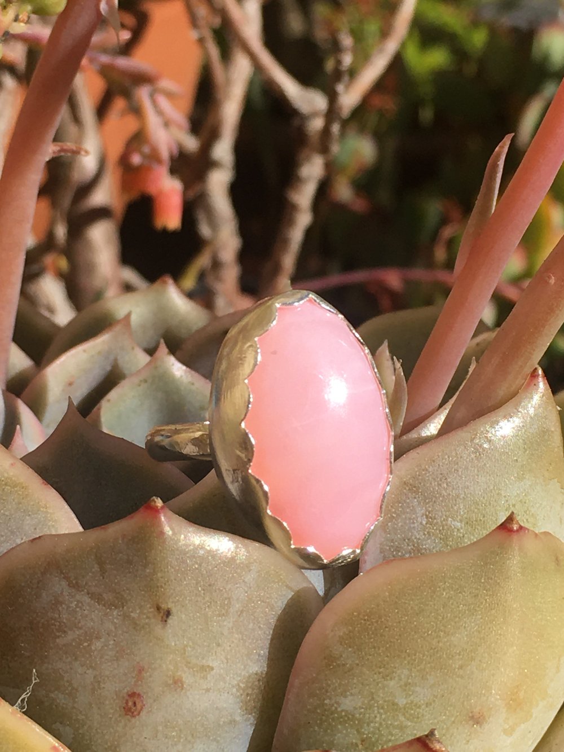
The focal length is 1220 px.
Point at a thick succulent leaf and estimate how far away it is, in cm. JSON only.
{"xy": [101, 471], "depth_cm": 12.2}
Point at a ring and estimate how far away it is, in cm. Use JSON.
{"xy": [295, 428], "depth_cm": 10.9}
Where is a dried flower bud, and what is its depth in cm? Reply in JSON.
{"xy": [168, 205], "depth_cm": 18.3}
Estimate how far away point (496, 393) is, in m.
0.12
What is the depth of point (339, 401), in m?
0.11
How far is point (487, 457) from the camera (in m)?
0.12
